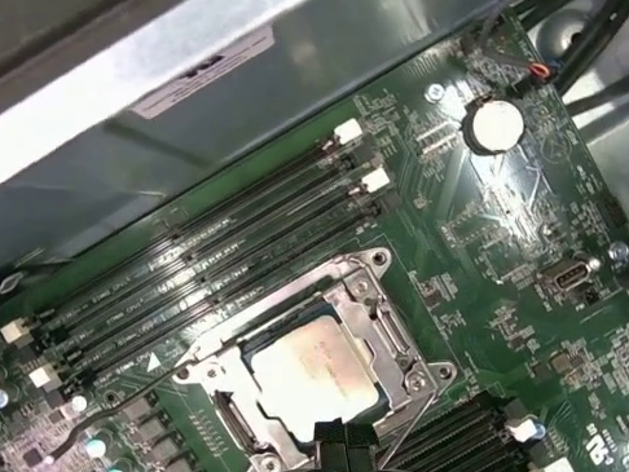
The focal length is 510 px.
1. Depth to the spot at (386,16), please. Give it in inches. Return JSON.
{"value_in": 5.3}
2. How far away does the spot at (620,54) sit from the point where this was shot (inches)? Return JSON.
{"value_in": 8.9}
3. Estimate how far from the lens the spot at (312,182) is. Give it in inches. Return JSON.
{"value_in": 8.1}
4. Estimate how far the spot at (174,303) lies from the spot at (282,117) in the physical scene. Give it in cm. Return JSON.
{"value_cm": 8.8}
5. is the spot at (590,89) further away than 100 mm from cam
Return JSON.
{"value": true}
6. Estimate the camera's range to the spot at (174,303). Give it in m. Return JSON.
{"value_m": 0.210}
